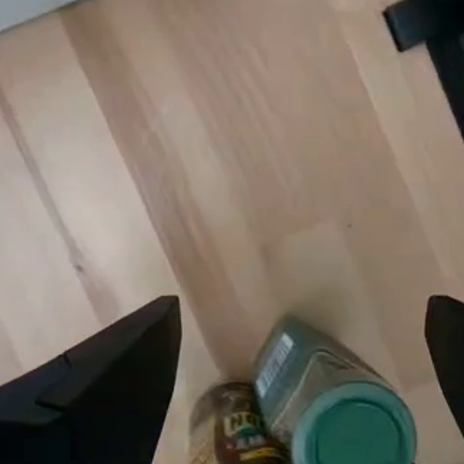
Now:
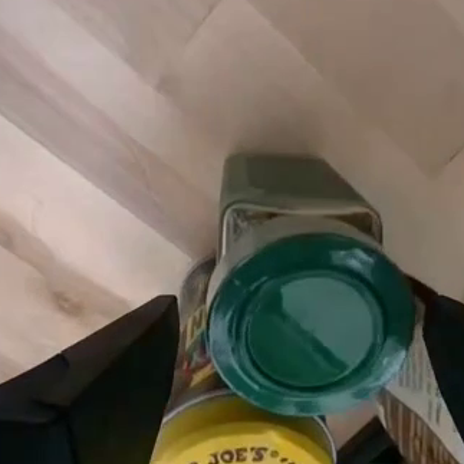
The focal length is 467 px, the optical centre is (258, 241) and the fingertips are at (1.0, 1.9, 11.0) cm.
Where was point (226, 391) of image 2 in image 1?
out of view
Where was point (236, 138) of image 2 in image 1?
[293, 305]
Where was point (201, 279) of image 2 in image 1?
[233, 394]
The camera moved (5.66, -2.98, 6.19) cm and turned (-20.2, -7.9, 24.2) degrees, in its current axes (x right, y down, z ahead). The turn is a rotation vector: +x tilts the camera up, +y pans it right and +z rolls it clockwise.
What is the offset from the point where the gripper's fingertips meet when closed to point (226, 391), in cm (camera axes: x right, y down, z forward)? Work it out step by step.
In image 1: out of view, so can't triangulate
Estimated depth ~ 11.8 cm
Right of the camera = (x - centre x) * depth / focal length = (226 - 258) * 11.8 / 467 = -0.8 cm
Down from the camera = (y - centre y) * depth / focal length = (391 - 241) * 11.8 / 467 = 3.8 cm
Offset = (right, down, depth) - fingertips = (-0.8, 3.8, 11.8) - (1.0, 1.9, 11.0) = (-1.8, 1.9, 0.8) cm
If I closed now, would that point be between the fingertips? no
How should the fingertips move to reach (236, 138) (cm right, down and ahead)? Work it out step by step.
In image 1: (293, 305)
Lens distortion: small
Corrected for the turn = (293, 305) rotated by (20.2, 7.9, -24.2) degrees = (348, 107)
Parallax in x = 348 - 236 = 112 px
Pixels from centre = 348 - 258 = 90 px
Depth = (focal length * move right - pixels from centre * move ahead) / parallax = (467 * 5.66 - 90 * 6.19) / 112 = (2643.22 - 557.1) / 112 = 2086.12 / 112 = 18.6 cm
Right of the camera = (x - centre x) * depth / focal length = (236 - 258) * 18.6 / 467 = -0.9 cm
Down from the camera = (y - centre y) * depth / focal length = (138 - 241) * 18.6 / 467 = -4.1 cm
Offset = (right, down, depth) - fingertips = (-0.9, -4.1, 18.6) - (1.0, 1.9, 11.0) = (-1.9, -6.0, 7.6) cm
If I closed now, would that point be between the fingertips? no
